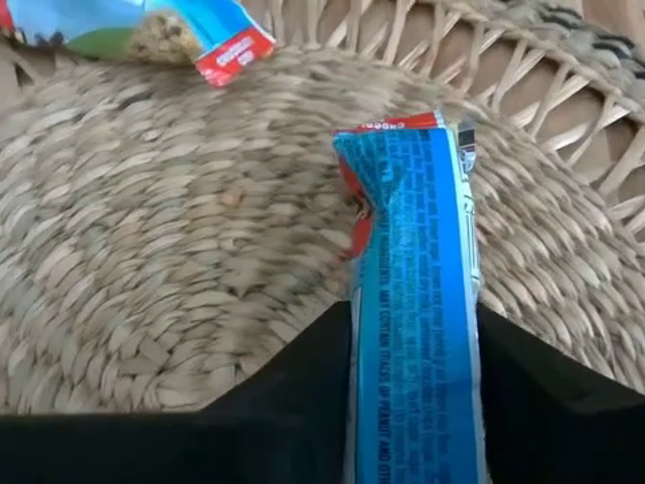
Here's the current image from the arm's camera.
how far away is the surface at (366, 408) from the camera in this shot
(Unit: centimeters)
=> Somewhere near 7.9 centimeters.
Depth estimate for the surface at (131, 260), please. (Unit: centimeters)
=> Maybe 12.6 centimeters.
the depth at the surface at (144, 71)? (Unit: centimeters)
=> Roughly 15.5 centimeters.
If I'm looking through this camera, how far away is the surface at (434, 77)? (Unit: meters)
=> It's about 0.149 meters away.
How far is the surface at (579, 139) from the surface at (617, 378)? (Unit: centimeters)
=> Around 7.6 centimeters, point to point.
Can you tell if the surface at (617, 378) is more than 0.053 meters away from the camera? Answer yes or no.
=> Yes.
